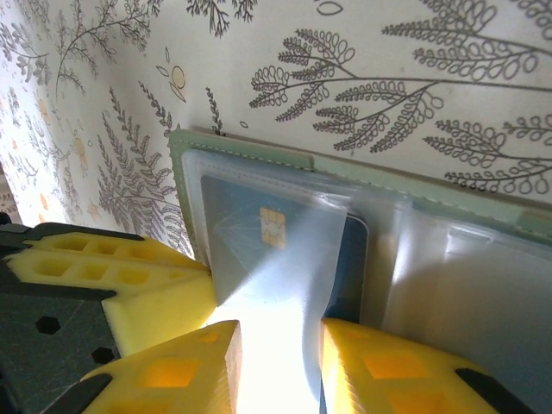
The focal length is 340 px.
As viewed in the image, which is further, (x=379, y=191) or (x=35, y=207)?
(x=35, y=207)

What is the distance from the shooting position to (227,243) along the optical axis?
10.9 centimetres

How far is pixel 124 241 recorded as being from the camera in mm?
132

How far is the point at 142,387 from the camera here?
0.06 meters

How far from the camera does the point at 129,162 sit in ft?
0.53

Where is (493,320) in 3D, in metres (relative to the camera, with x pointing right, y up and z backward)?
(0.041, -0.022, -0.064)

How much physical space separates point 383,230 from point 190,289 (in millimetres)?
72

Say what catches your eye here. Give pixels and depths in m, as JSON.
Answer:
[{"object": "card holder", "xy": [387, 190], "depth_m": 0.071}, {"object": "blue credit card", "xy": [249, 216], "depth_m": 0.098}]

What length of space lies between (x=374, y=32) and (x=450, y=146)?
0.087 feet

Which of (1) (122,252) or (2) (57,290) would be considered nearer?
(2) (57,290)

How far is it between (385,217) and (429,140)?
0.059 feet

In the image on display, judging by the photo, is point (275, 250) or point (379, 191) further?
point (275, 250)

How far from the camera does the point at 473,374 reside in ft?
0.20

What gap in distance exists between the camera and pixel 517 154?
0.183ft

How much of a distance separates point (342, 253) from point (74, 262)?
8.7 centimetres

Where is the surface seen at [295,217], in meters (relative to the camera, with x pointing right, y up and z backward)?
(0.004, -0.003, -0.087)

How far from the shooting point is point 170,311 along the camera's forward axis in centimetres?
10.9

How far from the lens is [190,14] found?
0.10m
